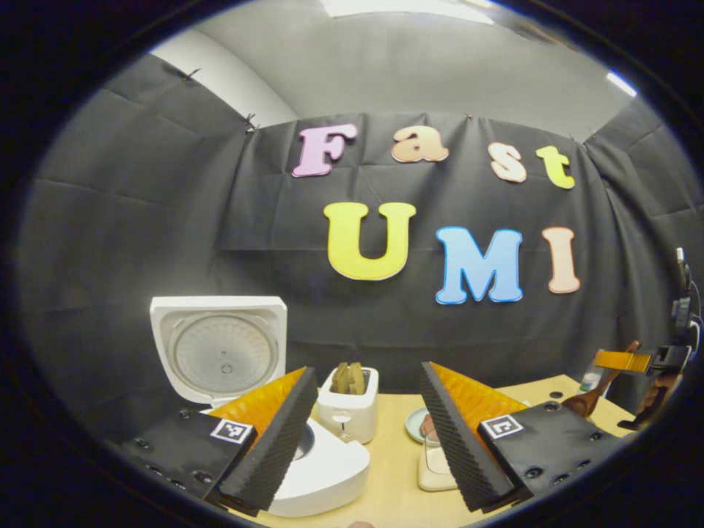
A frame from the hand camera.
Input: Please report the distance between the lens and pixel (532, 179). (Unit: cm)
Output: 75.2 cm
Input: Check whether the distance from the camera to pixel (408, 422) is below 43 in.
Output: Yes
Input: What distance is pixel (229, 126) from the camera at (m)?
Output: 0.930 m
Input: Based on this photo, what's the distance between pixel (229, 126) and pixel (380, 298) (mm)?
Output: 1266 mm
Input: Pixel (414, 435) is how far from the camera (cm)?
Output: 44.4 cm
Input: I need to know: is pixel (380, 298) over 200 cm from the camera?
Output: No
